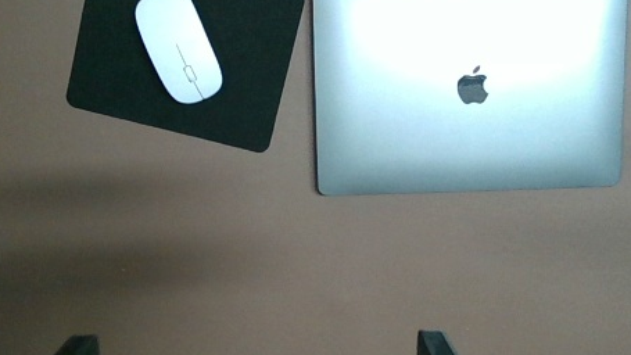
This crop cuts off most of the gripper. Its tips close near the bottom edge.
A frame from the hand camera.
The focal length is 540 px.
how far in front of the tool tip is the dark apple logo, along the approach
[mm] ~368 mm
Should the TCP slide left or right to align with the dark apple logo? Right
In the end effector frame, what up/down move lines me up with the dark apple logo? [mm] Up by 80 mm
